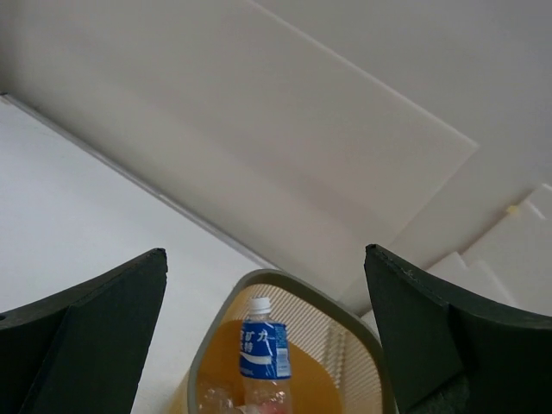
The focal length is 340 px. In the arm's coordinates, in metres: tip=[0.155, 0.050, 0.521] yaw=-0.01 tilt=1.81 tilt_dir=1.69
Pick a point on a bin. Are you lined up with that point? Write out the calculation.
Bin: pixel (259, 275)
Where the gripper would land, going straight down: below the image
Offset right in the image ≈ 0.085 m
Offset up in the image ≈ 0.206 m
Image right, in the arm's axes = (cos(yaw), sin(yaw)) = (cos(-0.01), sin(-0.01)) = (1.000, -0.010)
Image up, in the arm's axes = (-sin(yaw), cos(yaw)) = (0.010, 1.000)
Move = offset right * image right + offset up * image up = 0.085 * (1.000, -0.010) + 0.206 * (0.010, 1.000) = (0.087, 0.205) m
Target = tip + move = (0.155, 0.050) + (0.087, 0.205) = (0.242, 0.255) m
Distance to move = sqrt(0.087^2 + 0.205^2) = 0.223 m
Lined up (within 0.02 m)? 0.223 >= 0.02, so no
